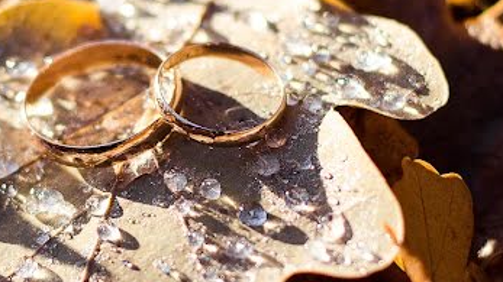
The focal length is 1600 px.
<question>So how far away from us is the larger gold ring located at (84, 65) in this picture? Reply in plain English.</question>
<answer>The larger gold ring located at (84, 65) has a depth from the camera of 23.7cm.</answer>
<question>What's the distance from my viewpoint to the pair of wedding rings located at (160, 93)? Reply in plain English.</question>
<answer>From the look of it, the pair of wedding rings located at (160, 93) is 22.4cm from the camera.</answer>
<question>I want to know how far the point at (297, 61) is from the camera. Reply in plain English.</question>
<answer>Along the camera's viewing axis, the point at (297, 61) is 22.5cm out.</answer>
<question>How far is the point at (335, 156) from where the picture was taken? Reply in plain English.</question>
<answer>From the look of it, the point at (335, 156) is 20.9cm from the camera.</answer>
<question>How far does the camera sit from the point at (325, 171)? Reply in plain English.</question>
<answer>Along the camera's viewing axis, the point at (325, 171) is 20.9cm out.</answer>
